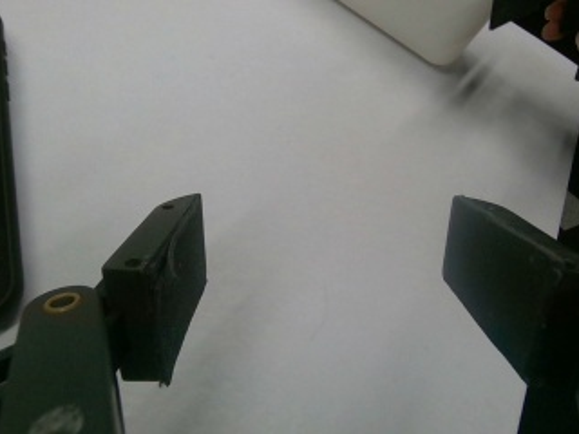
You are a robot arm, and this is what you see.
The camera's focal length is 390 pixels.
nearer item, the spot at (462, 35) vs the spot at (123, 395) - The spot at (123, 395).
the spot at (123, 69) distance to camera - 219 mm.
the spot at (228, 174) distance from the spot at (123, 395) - 111 mm.
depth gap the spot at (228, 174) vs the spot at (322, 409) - 50 mm.
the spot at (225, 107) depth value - 229 mm.
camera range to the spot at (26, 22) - 214 mm.
